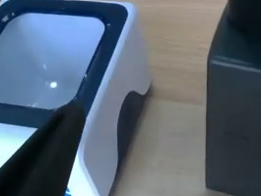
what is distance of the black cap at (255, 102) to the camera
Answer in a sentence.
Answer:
In camera coordinates, the black cap at (255, 102) has a depth of 11.7 centimeters.
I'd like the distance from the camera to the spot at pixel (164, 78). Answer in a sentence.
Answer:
The distance from the camera to the spot at pixel (164, 78) is 25.5 centimeters.
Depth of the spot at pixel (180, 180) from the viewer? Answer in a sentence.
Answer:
In this image, the depth of the spot at pixel (180, 180) is roughly 19.5 centimeters.
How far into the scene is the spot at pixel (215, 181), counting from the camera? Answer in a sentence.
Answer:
From where the picture was taken, the spot at pixel (215, 181) is about 17.5 centimeters away.
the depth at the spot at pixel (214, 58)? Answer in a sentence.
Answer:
Looking through the camera, the spot at pixel (214, 58) is about 11.2 centimeters away.
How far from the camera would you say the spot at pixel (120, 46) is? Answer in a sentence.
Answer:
Relative to the camera, the spot at pixel (120, 46) sits at a depth of 18.9 centimeters.
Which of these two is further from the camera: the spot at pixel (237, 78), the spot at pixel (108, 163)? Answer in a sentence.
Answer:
Of the spot at pixel (237, 78) and the spot at pixel (108, 163), the one with the larger depth is the spot at pixel (108, 163).
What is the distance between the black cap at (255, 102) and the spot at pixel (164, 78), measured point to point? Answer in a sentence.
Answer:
Going straight from the black cap at (255, 102) to the spot at pixel (164, 78) covers 14.1 centimeters.
